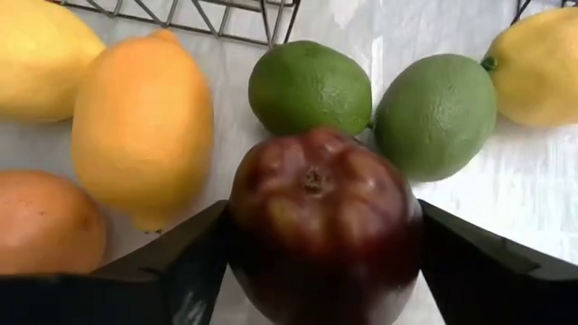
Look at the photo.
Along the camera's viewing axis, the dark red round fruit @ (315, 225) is 0.07 m out.
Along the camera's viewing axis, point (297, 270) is 0.07 m out.
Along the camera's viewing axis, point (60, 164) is 0.14 m out.
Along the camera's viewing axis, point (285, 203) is 0.08 m out.
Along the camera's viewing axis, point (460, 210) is 0.15 m out.
